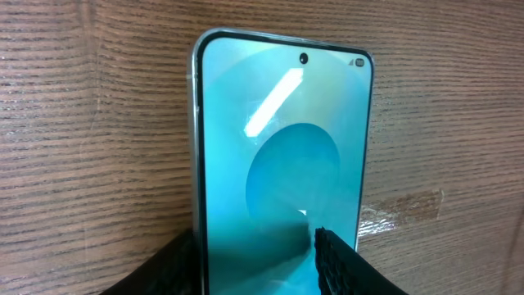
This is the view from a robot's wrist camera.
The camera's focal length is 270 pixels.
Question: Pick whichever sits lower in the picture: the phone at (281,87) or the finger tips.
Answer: In the picture, the finger tips appear lower than the phone at (281,87).

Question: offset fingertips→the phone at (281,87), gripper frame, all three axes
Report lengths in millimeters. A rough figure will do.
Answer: Roughly 7 mm to the right, 52 mm up and 13 mm forward.

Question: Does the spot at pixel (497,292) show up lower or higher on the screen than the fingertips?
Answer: In the picture, the spot at pixel (497,292) appears lower than the fingertips.

